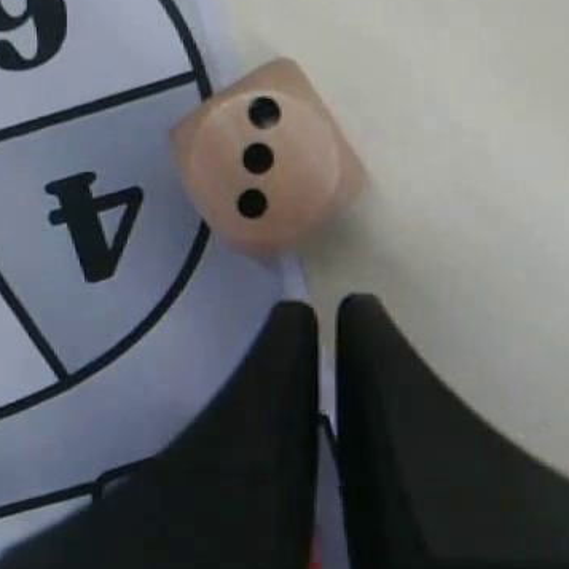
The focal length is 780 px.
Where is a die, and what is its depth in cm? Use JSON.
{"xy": [266, 161], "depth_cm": 13.7}
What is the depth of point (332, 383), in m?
0.17
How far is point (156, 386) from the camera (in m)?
0.17
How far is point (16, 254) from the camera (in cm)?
16.6
